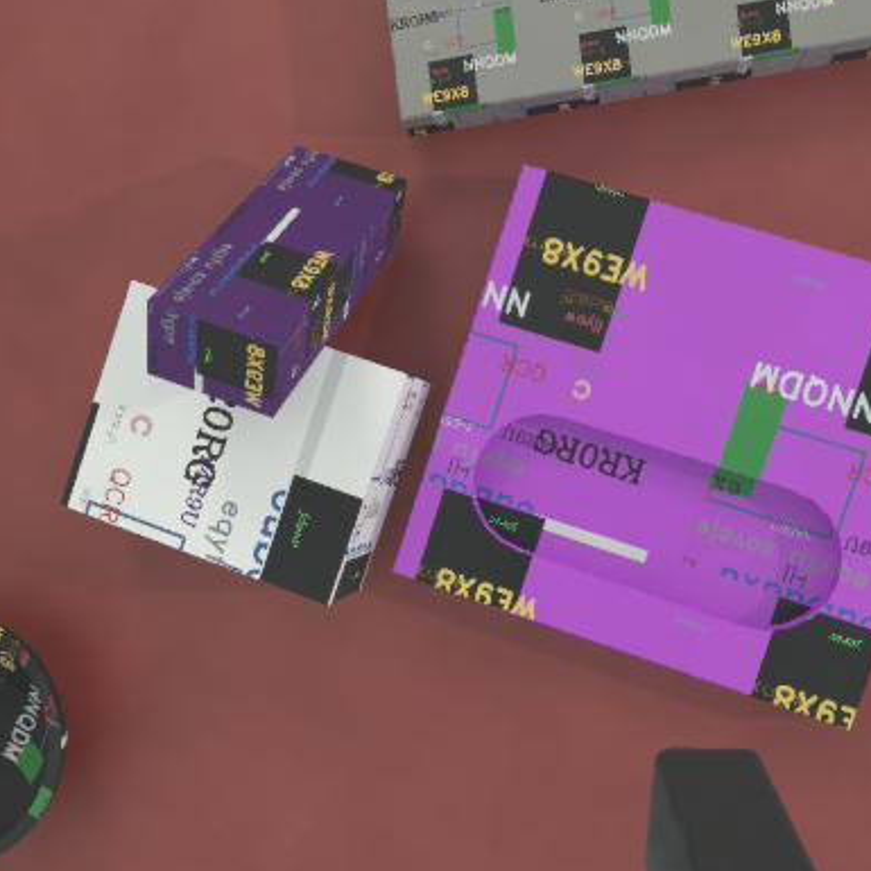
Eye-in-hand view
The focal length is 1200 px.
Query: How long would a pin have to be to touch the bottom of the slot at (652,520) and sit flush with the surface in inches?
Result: 0.4
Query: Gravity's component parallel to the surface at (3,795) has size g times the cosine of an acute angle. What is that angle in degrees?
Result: 48
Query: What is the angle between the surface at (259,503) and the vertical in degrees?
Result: 90
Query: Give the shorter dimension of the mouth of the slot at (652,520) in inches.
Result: 2.0
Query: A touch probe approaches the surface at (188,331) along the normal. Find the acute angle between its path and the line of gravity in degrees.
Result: 39
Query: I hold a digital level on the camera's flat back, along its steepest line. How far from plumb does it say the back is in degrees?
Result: 81
